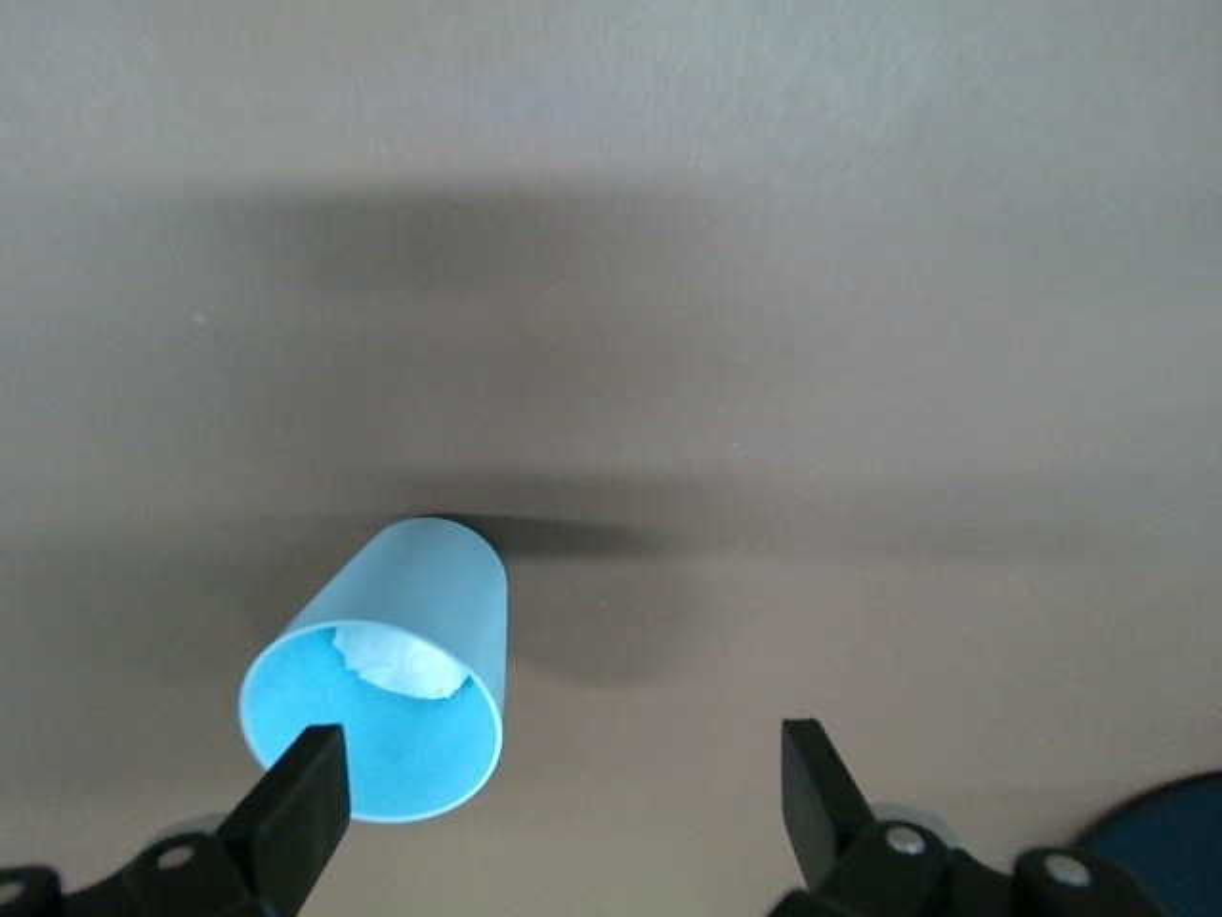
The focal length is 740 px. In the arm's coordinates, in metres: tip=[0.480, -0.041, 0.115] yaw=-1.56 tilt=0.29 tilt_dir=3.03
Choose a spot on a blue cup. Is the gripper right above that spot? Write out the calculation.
Blue cup: at (426, 581)
Going straight down, the gripper lands at: (593, 503)
Error right in the image ≈ -0.048 m
Error up in the image ≈ 0.000 m
Image right, in the arm's axes = (cos(yaw), sin(yaw)) = (cos(-1.56), sin(-1.56)) = (0.011, -1.000)
Image up, in the arm's axes = (-sin(yaw), cos(yaw)) = (1.000, 0.011)
Move = error right × image right + error up × image up = -0.048 × (0.011, -1.000) + 0.000 × (1.000, 0.011) = (-0.001, 0.048) m
Goal = tip + move = (0.480, -0.041) + (-0.001, 0.048) = (0.479, 0.007) m
Length of the move = √((-0.001)² + 0.048²) = 0.048 m
Lined up (within 0.02 m)? 0.048 ≥ 0.02, so no
